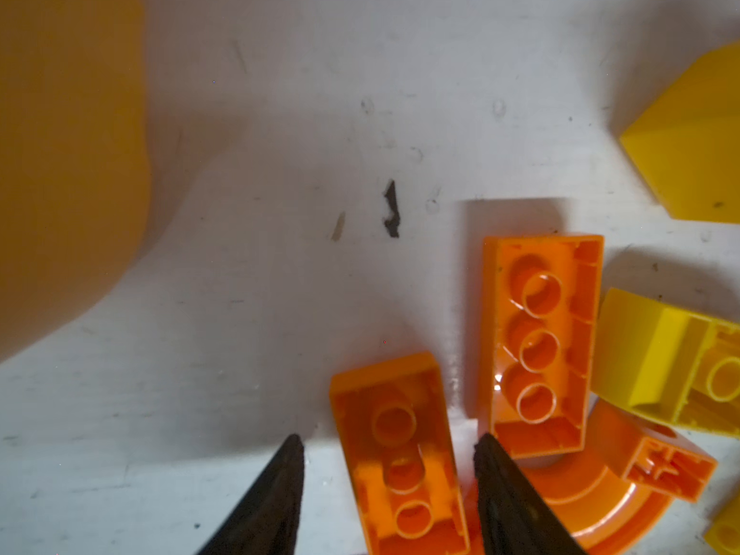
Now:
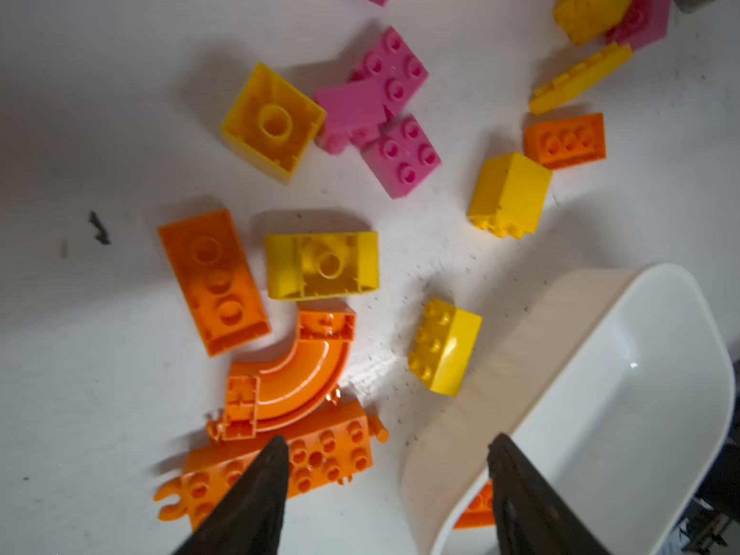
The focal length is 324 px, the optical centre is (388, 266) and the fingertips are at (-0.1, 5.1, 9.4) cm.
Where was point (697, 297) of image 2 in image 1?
out of view
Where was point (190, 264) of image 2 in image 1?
[506, 306]
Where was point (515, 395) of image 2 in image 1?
out of view
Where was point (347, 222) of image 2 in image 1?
[716, 297]
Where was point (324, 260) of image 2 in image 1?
[721, 369]
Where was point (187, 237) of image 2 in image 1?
[518, 264]
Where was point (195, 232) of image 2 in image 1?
[534, 260]
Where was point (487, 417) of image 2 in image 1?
out of view
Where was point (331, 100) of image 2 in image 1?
out of view
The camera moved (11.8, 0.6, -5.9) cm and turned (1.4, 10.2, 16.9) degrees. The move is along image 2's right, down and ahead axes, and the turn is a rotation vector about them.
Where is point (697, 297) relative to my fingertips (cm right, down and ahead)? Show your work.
Match in image 1: out of view, so can't triangulate
Depth by eye: about 21.2 cm
Right of the camera: about 20.3 cm
Down from the camera: about 1.9 cm
From the fingertips = (right, down, depth) - fingertips = (20.3, 1.9, 21.2) - (-0.1, 5.1, 9.4) = (20.4, -3.2, 11.8) cm
Between the fingers? no
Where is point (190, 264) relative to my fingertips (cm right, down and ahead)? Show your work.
Match in image 1: (506, 306)
Lens distortion: small
With the camera's turn undone = (506, 306) rotated by (-1.4, -10.2, -16.9) degrees = (452, 286)
Shift in x = 452 - 190 = 262 px
Pixels from centre = 452 - 388 = 64 px
Depth = (focal length * move right - pixels from centre * move ahead) / shift = (324 * 11.8 - 64 * (-5.9)) / 262 = (3823.2 - (-377.6)) / 262 = 4200.8 / 262 = 16.0 cm
Right of the camera = (x - centre x) * depth / focal length = (190 - 388) * 16.0 / 324 = -9.8 cm
Down from the camera = (y - centre y) * depth / focal length = (264 - 266) * 16.0 / 324 = -0.1 cm
From the fingertips = (right, down, depth) - fingertips = (-9.8, -0.1, 16.0) - (-0.1, 5.1, 9.4) = (-9.7, -5.2, 6.6) cm
Between the fingers? no
